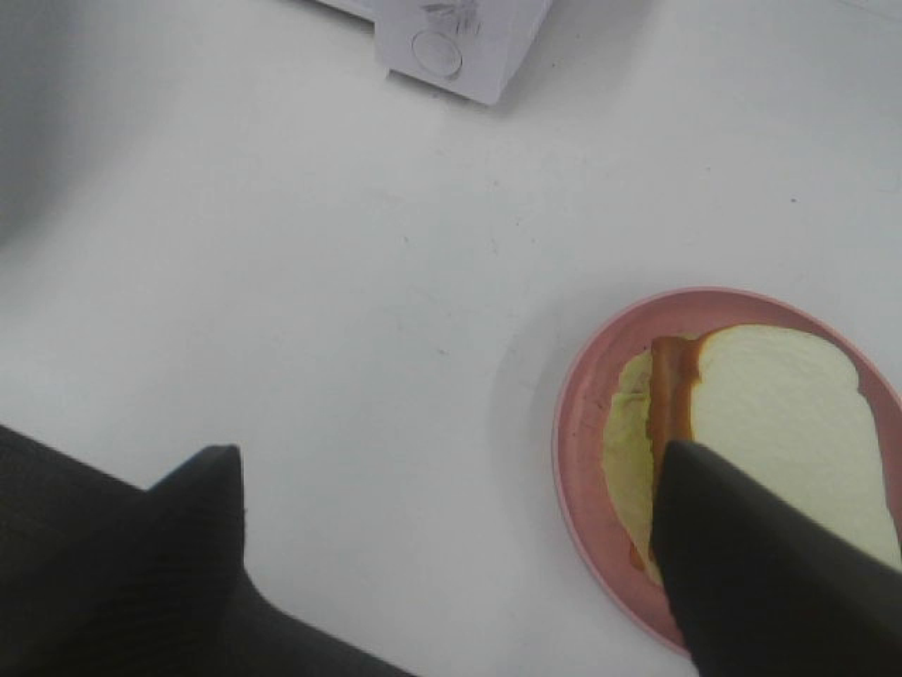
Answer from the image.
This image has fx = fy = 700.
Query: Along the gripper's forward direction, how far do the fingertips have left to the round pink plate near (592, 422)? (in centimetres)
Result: 25.3 centimetres
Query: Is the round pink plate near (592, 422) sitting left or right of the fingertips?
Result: Right
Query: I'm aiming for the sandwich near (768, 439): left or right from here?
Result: Right
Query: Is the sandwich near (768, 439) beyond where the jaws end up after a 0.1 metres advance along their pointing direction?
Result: Yes
